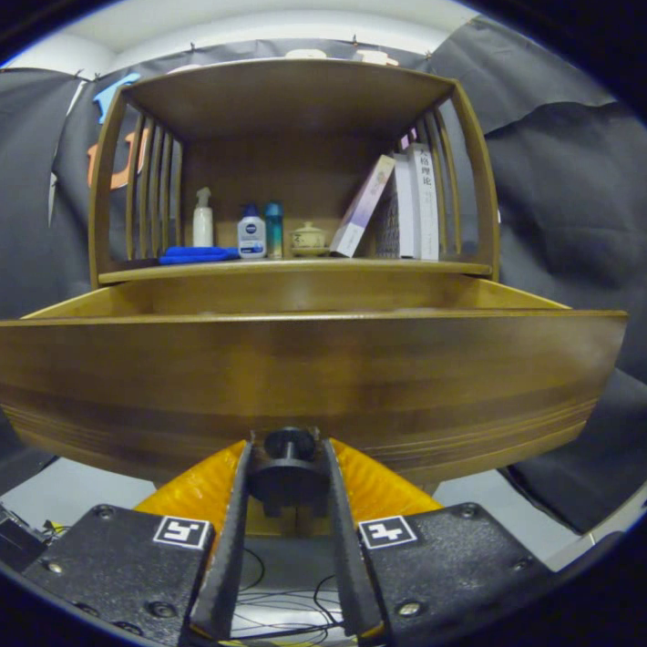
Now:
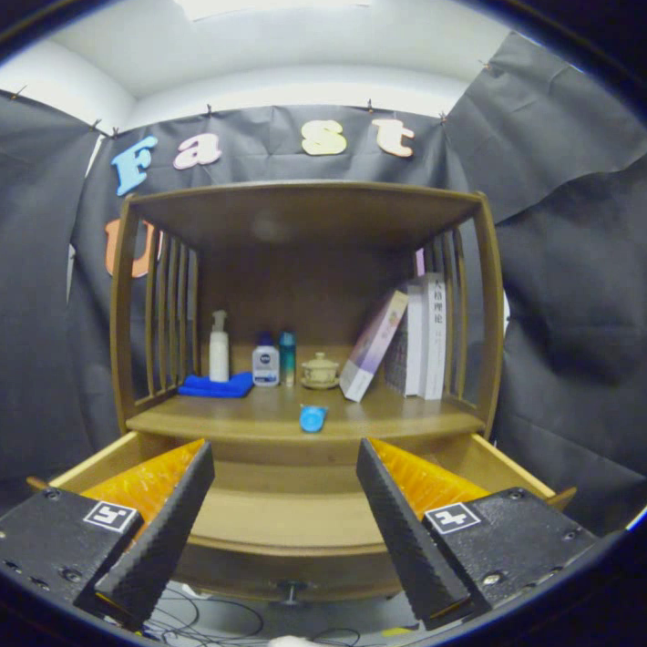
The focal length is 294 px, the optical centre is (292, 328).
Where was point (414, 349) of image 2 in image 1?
[405, 211]
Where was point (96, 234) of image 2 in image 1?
[77, 159]
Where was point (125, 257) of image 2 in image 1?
[116, 125]
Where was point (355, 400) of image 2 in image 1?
[347, 255]
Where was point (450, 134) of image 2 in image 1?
[435, 66]
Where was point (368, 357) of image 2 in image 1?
[358, 212]
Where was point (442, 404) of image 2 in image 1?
[440, 262]
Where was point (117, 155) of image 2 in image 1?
[98, 93]
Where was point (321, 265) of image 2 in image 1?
[306, 148]
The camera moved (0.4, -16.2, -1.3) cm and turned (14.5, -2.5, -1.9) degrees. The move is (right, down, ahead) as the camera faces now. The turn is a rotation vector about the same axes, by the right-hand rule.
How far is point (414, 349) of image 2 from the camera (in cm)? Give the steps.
In image 1: (405, 211)
Lens distortion: too large to triangulate
Depth ≈ 52.3 cm
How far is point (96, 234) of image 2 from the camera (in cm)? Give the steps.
In image 1: (77, 159)
Lens distortion: too large to triangulate
Depth ≈ 100.3 cm
